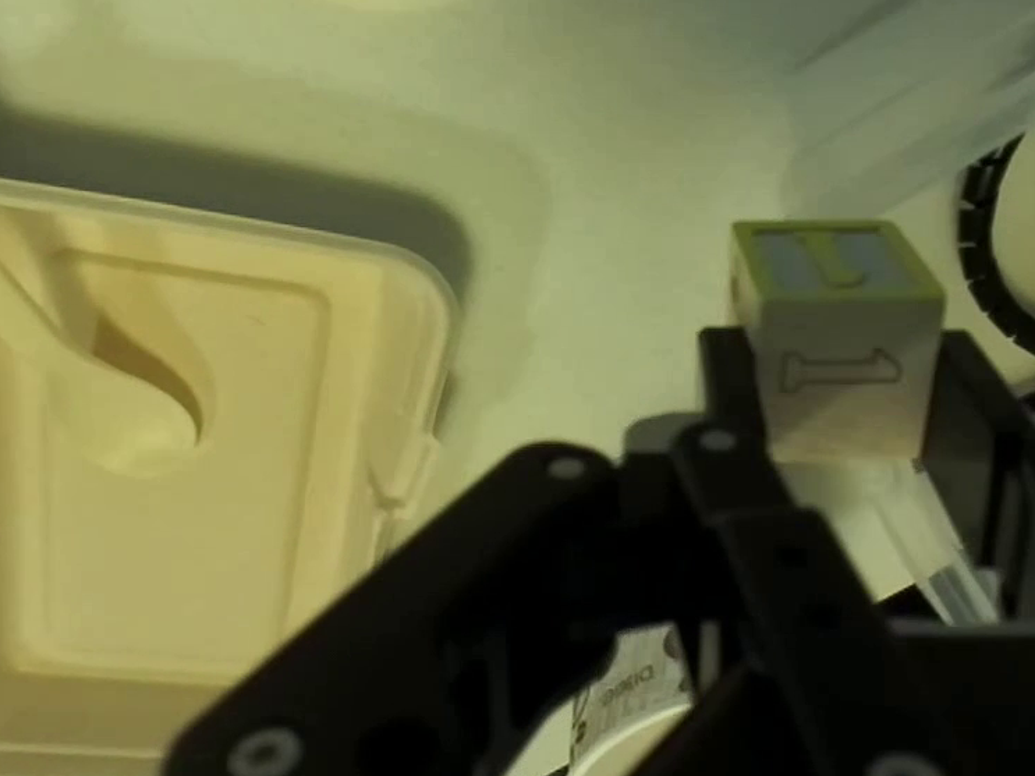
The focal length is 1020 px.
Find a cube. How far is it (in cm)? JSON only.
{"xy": [840, 355], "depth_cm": 15.9}
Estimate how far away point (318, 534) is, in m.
0.347
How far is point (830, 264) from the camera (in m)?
0.165
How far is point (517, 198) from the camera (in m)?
0.297
